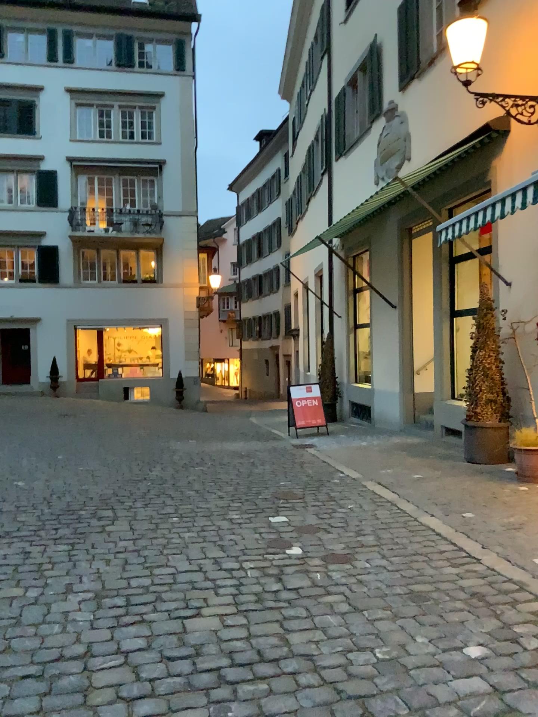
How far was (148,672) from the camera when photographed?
2.49 m

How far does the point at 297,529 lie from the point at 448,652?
1.99m

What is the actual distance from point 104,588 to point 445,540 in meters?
2.36

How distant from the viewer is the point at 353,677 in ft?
8.07

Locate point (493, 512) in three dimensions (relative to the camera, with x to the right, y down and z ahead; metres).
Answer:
(1.84, 1.32, 4.84)

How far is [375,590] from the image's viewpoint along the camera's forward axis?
11.0ft

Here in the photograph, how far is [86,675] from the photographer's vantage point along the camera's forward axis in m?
2.46

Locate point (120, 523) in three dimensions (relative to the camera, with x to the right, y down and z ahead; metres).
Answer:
(-1.15, 1.35, 4.62)

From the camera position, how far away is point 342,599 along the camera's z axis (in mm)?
3244

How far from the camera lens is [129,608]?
311 cm

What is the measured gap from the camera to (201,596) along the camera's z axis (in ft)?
10.7

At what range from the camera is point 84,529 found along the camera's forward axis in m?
4.47

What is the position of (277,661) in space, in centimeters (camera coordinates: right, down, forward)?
(4, 136, 260)

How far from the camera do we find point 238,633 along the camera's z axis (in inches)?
112
